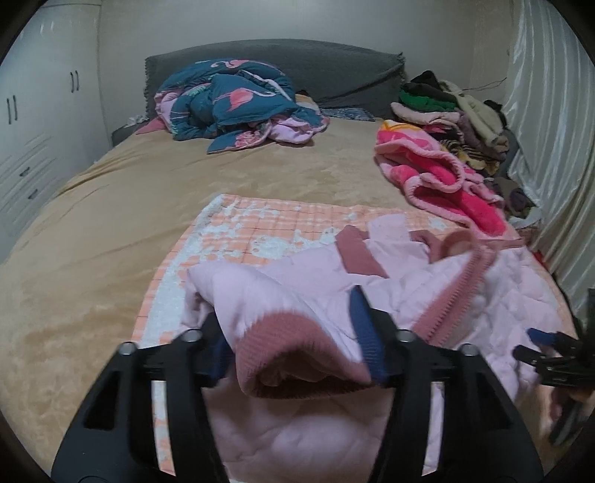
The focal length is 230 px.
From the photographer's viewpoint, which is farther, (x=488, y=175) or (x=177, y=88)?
(x=488, y=175)

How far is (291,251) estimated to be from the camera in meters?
0.419

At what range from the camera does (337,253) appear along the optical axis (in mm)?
369

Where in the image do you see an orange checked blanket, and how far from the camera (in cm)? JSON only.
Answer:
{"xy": [260, 226], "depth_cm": 47.0}

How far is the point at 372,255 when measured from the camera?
0.361m

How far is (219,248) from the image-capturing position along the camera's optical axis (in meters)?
0.414

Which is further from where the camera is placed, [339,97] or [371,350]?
[339,97]

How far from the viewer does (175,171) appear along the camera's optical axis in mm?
696

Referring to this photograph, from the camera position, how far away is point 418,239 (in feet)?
1.373

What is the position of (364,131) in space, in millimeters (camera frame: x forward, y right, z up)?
(1192, 393, 612)

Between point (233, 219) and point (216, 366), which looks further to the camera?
point (233, 219)

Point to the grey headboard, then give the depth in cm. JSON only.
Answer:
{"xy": [334, 74], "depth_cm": 141.5}

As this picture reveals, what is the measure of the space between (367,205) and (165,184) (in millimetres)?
606

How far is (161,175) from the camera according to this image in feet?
2.231

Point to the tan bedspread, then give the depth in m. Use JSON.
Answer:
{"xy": [111, 242], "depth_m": 0.414}

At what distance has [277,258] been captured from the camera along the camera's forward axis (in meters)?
0.404

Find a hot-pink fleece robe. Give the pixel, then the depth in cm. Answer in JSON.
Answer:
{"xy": [442, 182], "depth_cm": 54.8}

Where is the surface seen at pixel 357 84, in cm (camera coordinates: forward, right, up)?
(145.0, 47.0, 117.7)

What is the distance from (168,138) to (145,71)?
102.3 cm

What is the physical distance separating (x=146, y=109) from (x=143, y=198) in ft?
5.134

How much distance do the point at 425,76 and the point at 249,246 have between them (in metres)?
1.928

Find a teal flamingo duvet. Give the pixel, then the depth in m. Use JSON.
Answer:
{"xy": [238, 108], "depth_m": 0.817}
